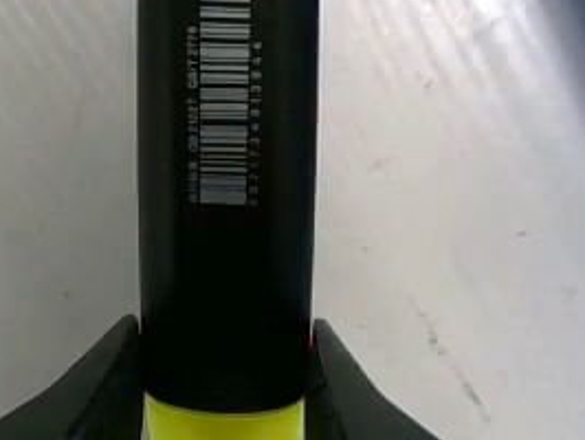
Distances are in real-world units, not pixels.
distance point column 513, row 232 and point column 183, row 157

10.3cm

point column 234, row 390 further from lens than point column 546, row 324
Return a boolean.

false

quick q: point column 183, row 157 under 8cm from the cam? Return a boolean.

false

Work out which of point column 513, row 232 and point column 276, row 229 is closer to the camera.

point column 276, row 229

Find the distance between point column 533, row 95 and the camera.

19.2cm

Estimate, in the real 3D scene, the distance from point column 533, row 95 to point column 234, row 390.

10.1cm

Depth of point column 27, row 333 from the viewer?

20.3cm

